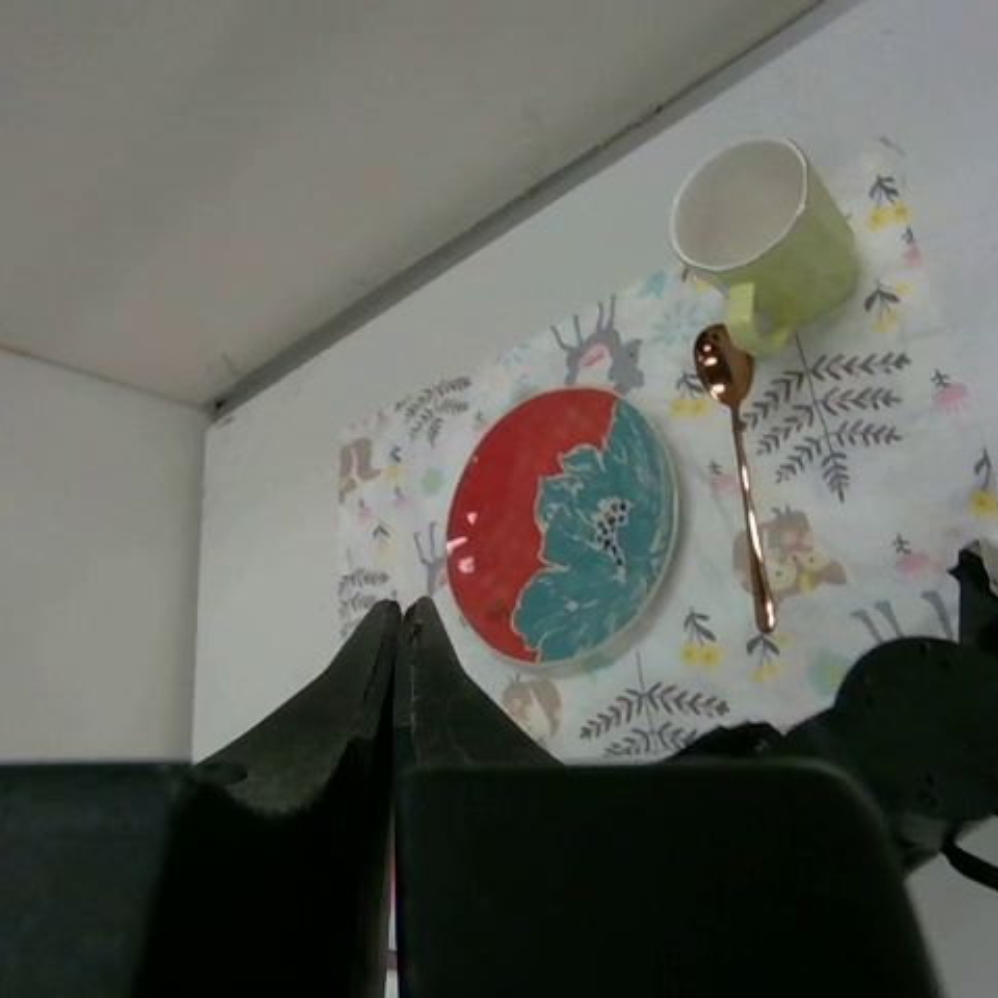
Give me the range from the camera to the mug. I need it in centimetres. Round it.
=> 49 cm.
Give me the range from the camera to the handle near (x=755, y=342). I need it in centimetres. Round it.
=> 46 cm.
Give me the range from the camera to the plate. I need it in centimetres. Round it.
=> 63 cm.
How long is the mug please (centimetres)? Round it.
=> 12 cm.
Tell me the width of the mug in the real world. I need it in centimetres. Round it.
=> 8 cm.
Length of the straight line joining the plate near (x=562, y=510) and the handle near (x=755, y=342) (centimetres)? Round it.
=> 21 cm.
